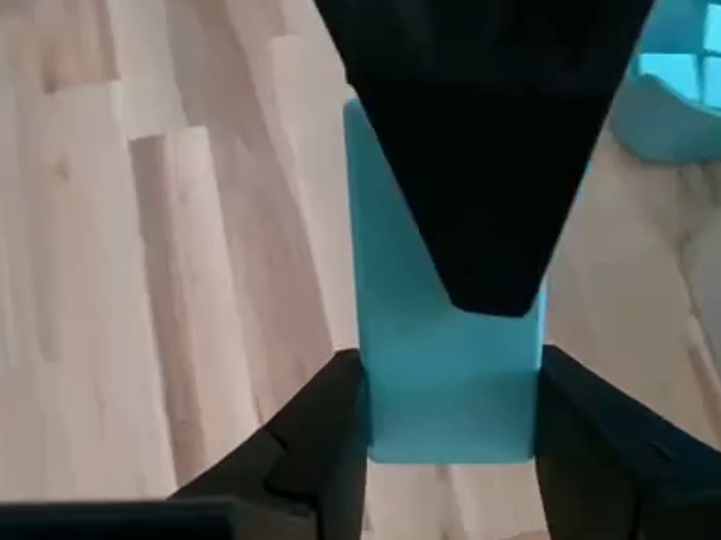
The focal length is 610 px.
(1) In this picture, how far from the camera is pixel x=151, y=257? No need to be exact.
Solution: around 0.33 meters
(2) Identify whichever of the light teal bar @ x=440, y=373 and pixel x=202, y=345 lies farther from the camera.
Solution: pixel x=202, y=345
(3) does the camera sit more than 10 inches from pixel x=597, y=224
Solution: yep
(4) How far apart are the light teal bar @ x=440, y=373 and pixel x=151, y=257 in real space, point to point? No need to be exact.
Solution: around 0.26 meters
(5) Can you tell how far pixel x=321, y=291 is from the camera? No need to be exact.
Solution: around 0.32 meters
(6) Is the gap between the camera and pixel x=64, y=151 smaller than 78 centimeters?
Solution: yep
